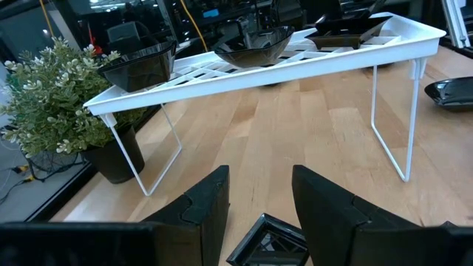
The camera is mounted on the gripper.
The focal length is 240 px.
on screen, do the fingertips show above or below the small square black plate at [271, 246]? Above.
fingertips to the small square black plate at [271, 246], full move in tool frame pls Right 2.1cm, then down 12.1cm, then forward 8.1cm.
